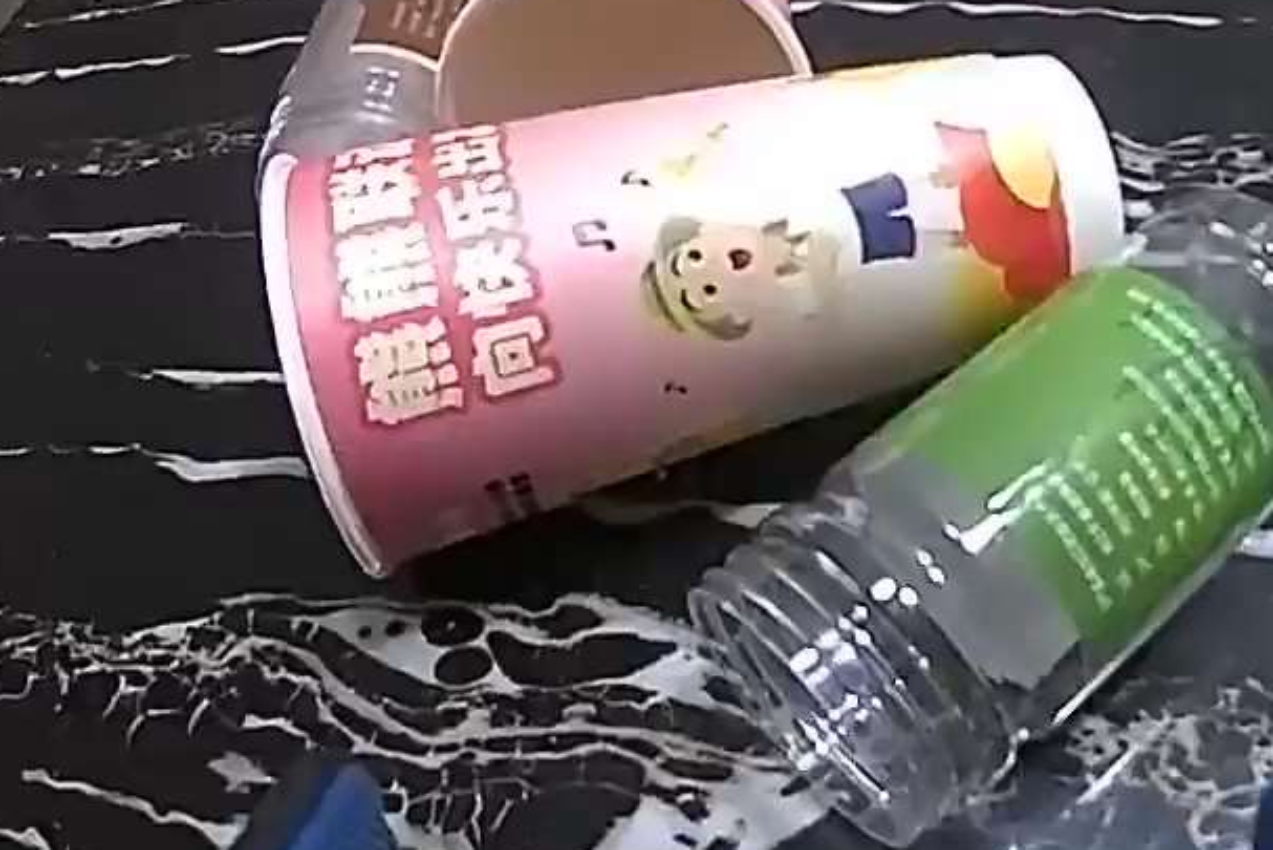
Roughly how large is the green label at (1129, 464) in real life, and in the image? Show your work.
Actual size ≈ 5.2 cm
Endpoints: (1007, 332), (1212, 554)
Size in pixels = √((1212 − 1007)² + (554 − 332)²) = 302 px
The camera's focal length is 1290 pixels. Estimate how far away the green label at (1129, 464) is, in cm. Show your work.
Depth = focal length × actual size ÷ size in pixels = 1290 × 5.2 ÷ 302 = 22.2 cm
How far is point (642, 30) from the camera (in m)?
0.28
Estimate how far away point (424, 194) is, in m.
0.23
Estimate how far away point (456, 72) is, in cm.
28.6
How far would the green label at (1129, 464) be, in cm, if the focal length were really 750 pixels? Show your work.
Depth = focal length × actual size ÷ size in pixels = 750 × 5.2 ÷ 302 = 12.9 cm
